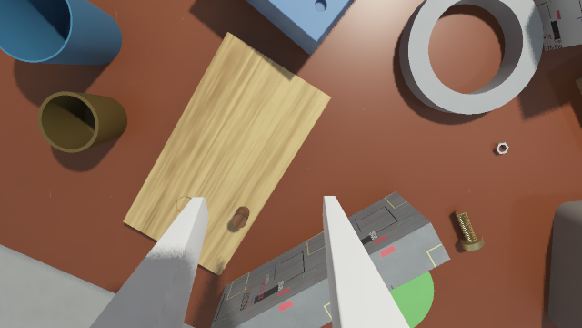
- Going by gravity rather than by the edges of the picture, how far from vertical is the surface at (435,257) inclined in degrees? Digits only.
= 90
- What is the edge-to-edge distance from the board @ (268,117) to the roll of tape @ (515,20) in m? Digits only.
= 0.067
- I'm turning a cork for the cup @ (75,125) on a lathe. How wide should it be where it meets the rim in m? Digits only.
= 0.040
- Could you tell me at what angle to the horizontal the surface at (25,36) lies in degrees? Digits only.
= 86
